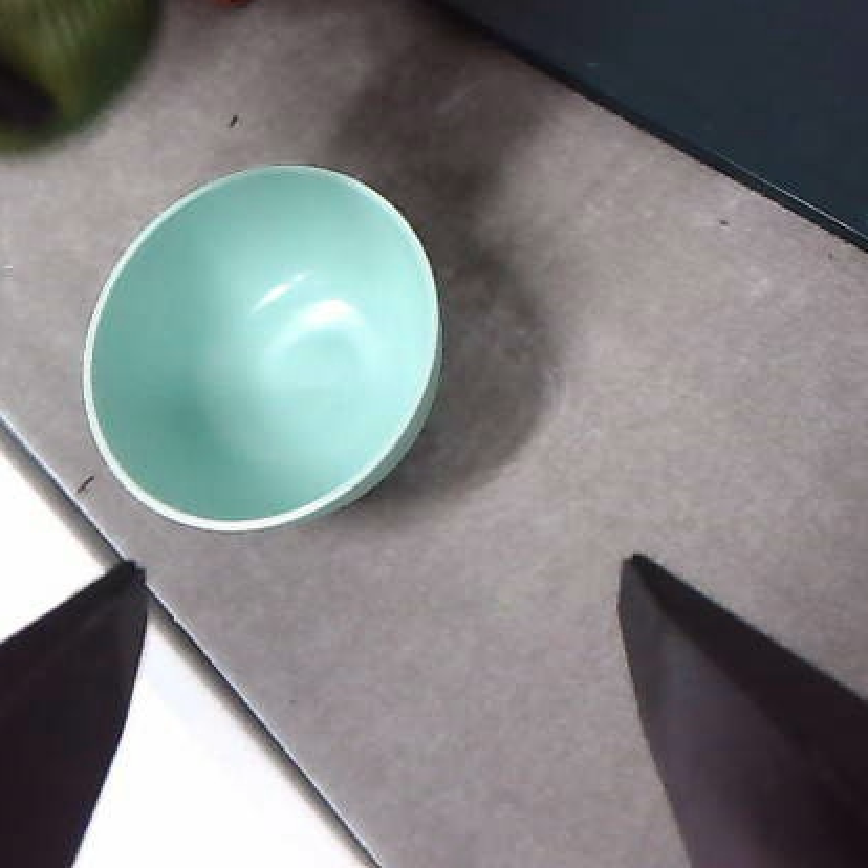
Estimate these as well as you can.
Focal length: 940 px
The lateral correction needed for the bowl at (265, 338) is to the left.
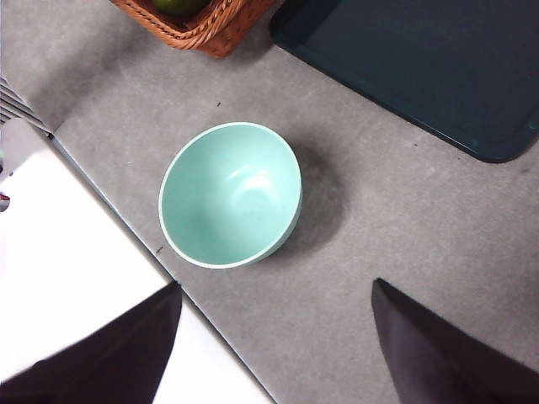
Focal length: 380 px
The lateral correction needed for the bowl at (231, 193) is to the left.
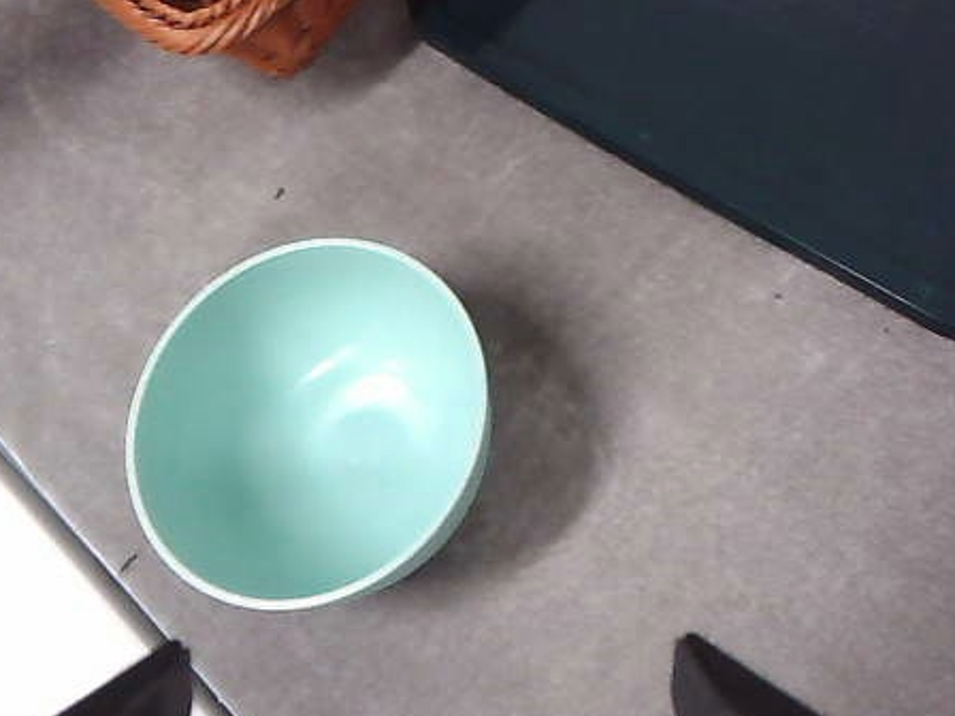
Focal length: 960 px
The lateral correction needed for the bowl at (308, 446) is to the left.
